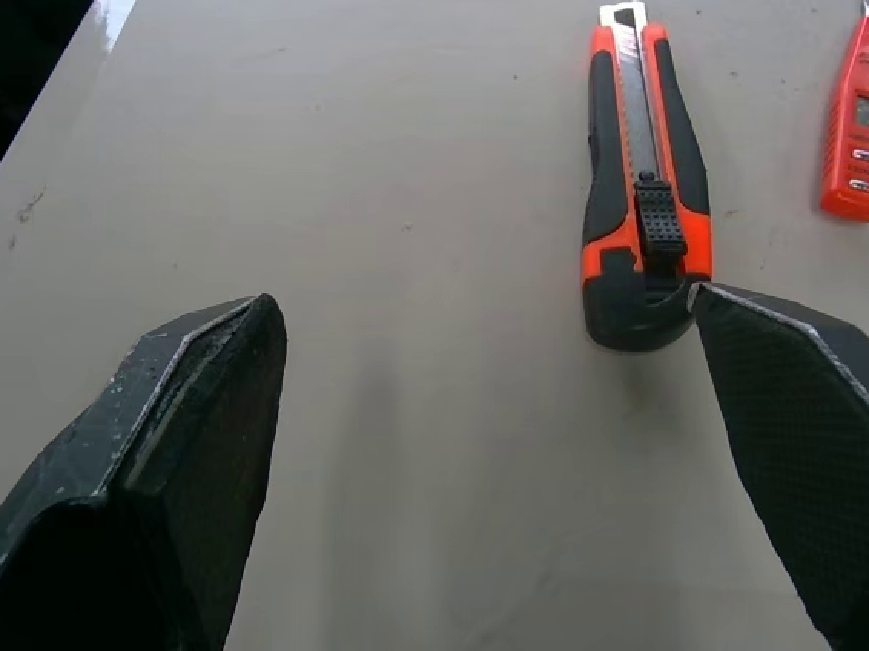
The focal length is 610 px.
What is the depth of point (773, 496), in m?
0.077
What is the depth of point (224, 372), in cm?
7.1
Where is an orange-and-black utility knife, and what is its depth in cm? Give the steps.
Position in the image: (648, 221)
Endpoints: (593, 175), (705, 175)
Apparent span = 705 − 593 = 112 px
True span ≈ 3.1 cm
Depth = focal length × true span ÷ apparent span = 610 × 3.1 ÷ 112 = 16.9 cm
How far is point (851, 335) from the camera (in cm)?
7.1
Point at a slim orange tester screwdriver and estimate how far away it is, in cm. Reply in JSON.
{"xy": [860, 125], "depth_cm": 18.4}
